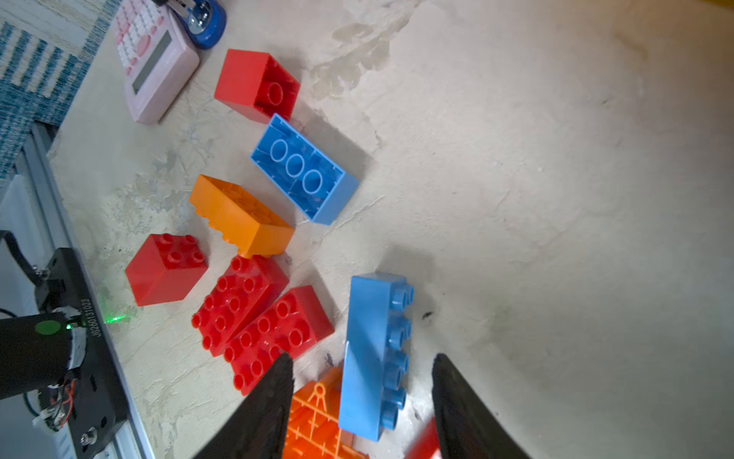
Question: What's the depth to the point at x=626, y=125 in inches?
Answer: 4.5 inches

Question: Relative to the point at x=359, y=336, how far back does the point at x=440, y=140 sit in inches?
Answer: 0.9 inches

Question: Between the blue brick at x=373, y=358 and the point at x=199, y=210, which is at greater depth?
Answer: the point at x=199, y=210

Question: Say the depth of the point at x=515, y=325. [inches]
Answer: 4.9 inches

